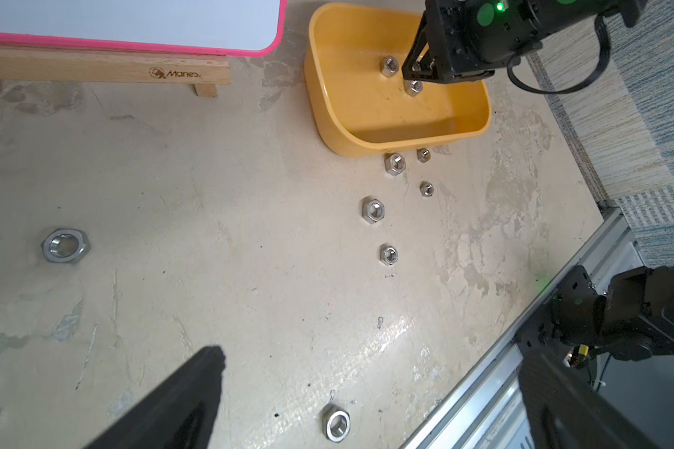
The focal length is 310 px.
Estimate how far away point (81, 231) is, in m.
0.246
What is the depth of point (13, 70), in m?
0.211
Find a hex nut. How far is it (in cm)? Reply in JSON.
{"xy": [64, 246], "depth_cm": 23.9}
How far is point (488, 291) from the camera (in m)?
0.424
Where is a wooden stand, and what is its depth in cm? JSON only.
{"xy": [61, 68], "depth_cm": 22.1}
